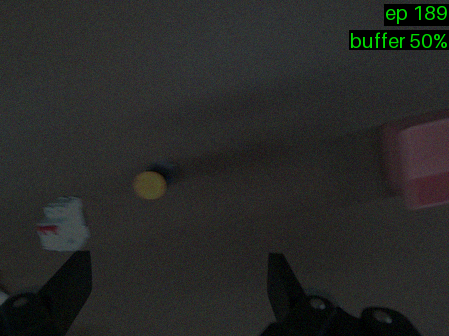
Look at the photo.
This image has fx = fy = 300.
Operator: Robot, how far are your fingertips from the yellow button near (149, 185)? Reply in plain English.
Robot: The fingertips are 245 mm from the yellow button near (149, 185).
